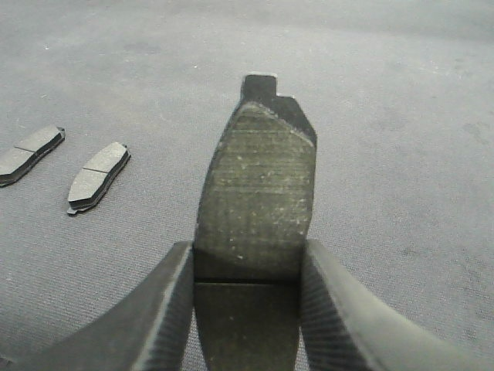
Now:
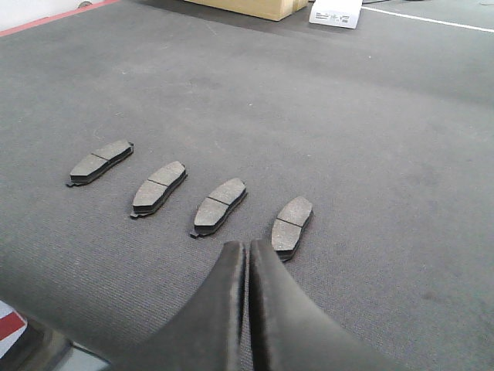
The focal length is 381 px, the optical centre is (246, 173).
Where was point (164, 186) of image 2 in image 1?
[104, 173]
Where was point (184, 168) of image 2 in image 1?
[125, 148]
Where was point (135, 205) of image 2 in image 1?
[71, 200]
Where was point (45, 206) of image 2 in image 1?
out of view
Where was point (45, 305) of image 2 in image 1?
out of view
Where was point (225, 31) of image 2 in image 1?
out of view
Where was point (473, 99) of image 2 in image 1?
[430, 31]
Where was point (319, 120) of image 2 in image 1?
[273, 74]
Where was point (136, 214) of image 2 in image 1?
[74, 210]
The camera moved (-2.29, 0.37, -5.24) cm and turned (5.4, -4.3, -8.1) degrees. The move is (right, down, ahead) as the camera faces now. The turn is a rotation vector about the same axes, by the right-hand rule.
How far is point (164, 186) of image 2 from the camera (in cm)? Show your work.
Match in image 1: (104, 173)
Lens distortion: small
Corrected for the turn = (104, 173) rotated by (-5.4, 4.3, 8.1) degrees = (134, 191)
Parallax in x = 134 - 164 = -30 px
Pixels from centre = 134 - 246 = -112 px
Depth = (focal length * move right - pixels from centre * move ahead) / parallax = (381 * (-2.29) - (-112) * (-5.24)) / (-30) = (-872.49 - 586.88) / (-30) = -1459.37 / (-30) = 48.6 cm
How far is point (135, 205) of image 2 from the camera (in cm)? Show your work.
Match in image 1: (71, 200)
Lens distortion: small
Corrected for the turn = (71, 200) rotated by (-5.4, 4.3, 8.1) degrees = (99, 212)
Parallax in x = 99 - 135 = -36 px
Pixels from centre = 99 - 246 = -147 px
Depth = (focal length * move right - pixels from centre * move ahead) / parallax = (381 * (-2.29) - (-147) * (-5.24)) / (-36) = (-872.49 - 770.28) / (-36) = -1642.77 / (-36) = 45.6 cm
